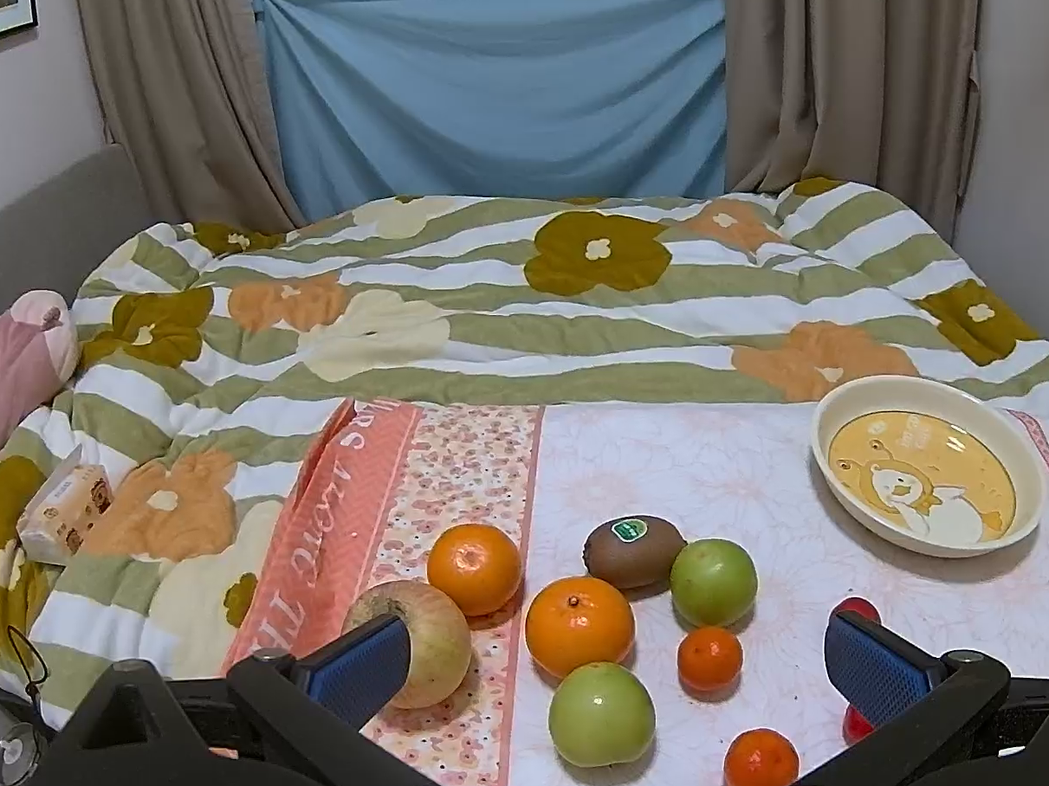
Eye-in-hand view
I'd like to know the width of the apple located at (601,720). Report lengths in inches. 2
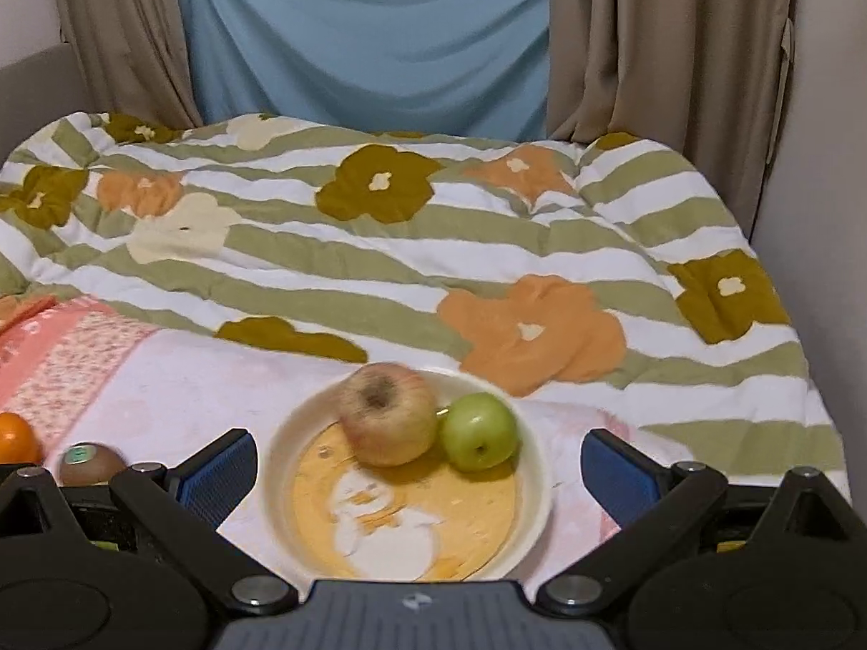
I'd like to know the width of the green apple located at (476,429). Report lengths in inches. 2
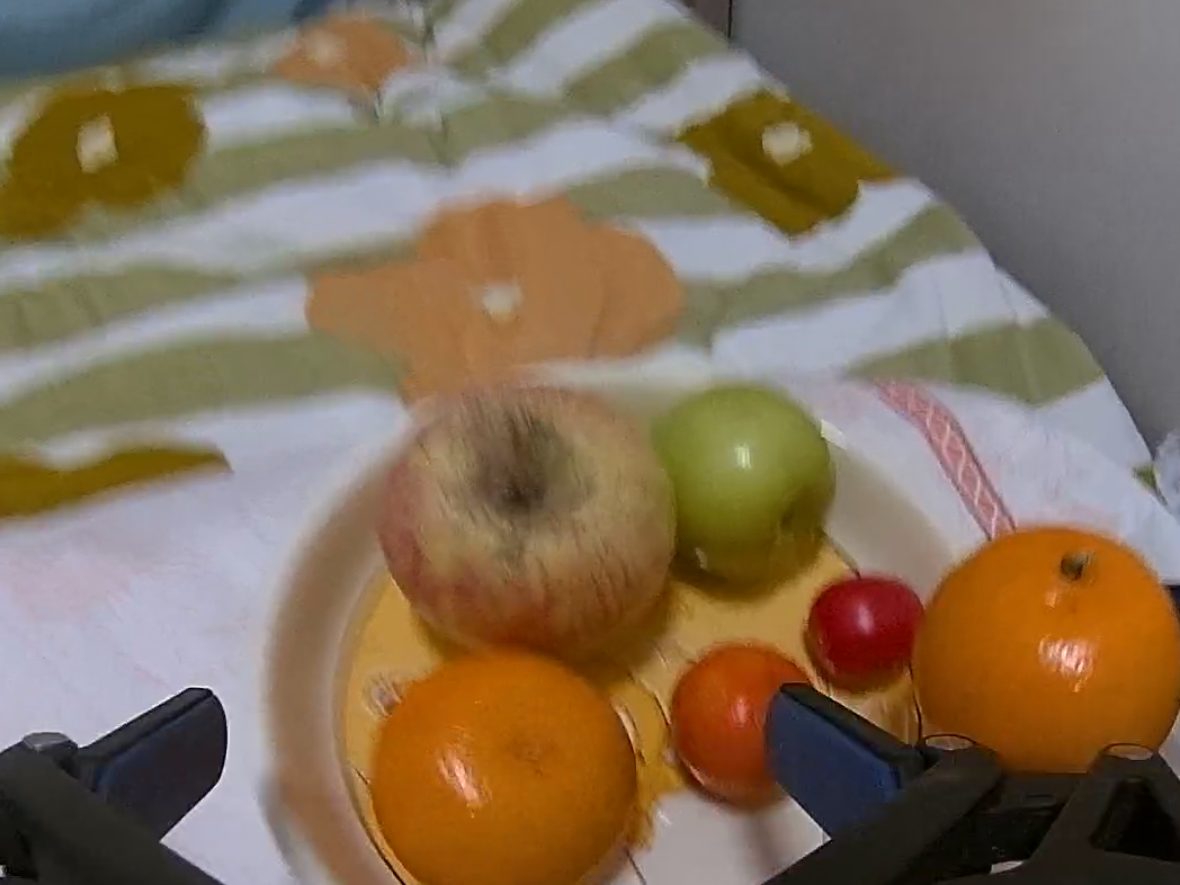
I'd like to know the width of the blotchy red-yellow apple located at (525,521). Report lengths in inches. 3
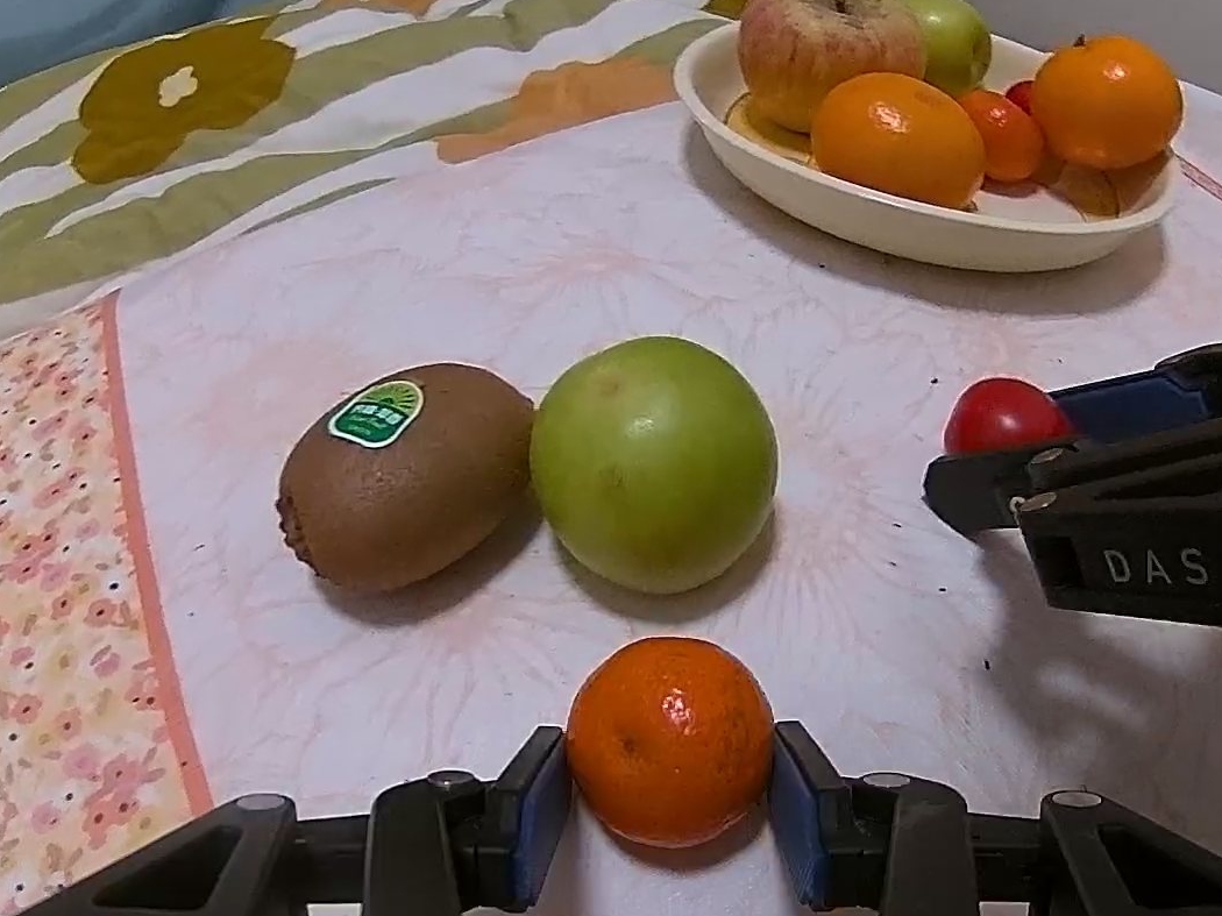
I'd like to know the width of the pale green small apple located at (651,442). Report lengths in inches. 2
